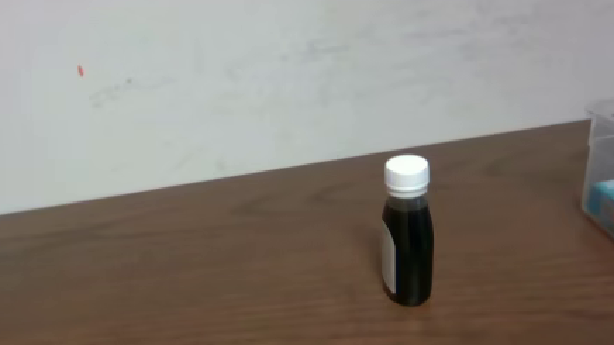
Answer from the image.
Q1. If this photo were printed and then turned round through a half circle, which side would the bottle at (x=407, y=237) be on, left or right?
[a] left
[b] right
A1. a

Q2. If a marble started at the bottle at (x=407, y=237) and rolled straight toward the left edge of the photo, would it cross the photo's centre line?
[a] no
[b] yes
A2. b

